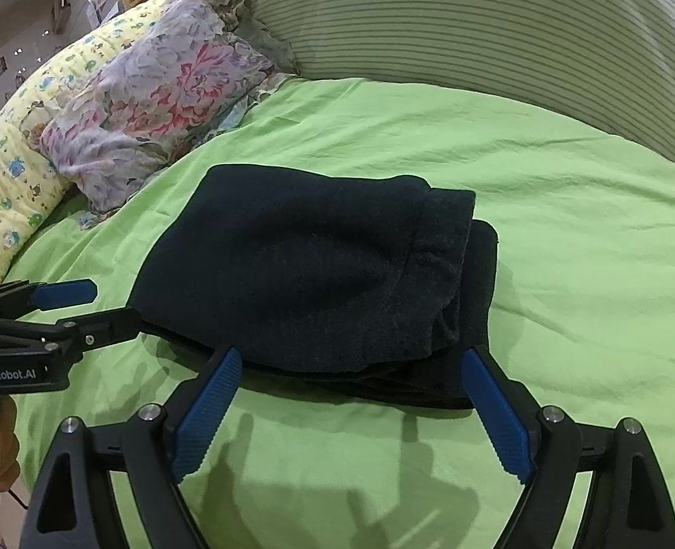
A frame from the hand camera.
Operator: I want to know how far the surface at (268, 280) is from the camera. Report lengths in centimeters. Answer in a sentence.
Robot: Measured from the camera, the surface at (268, 280) is 16.8 centimeters away.
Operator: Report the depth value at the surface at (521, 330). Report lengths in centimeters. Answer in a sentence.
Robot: Measured from the camera, the surface at (521, 330) is 17.6 centimeters away.
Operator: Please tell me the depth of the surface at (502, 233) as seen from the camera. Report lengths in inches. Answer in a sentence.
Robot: The surface at (502, 233) lies at roughly 8.5 inches from the camera.
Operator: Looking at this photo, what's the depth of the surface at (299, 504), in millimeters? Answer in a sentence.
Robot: The surface at (299, 504) has a depth from the camera of 147 millimeters.
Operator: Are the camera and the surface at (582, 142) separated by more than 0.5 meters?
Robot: nope
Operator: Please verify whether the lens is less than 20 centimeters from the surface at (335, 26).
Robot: nope
